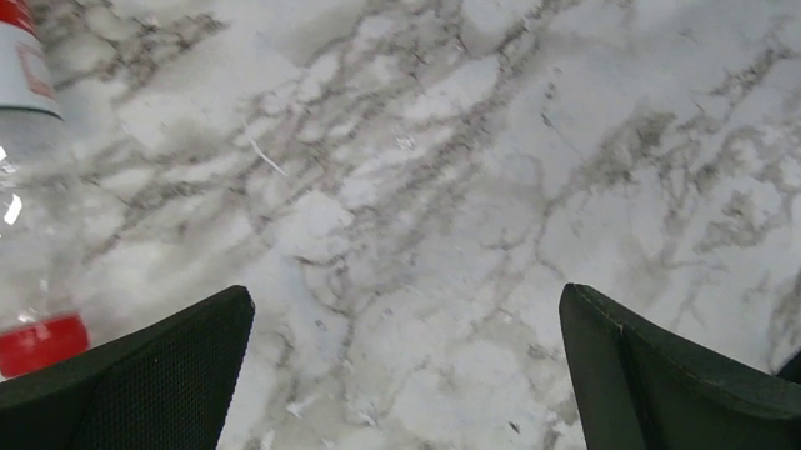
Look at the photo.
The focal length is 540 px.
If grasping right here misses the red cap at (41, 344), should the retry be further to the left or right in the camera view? left
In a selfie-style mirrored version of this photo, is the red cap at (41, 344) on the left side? no
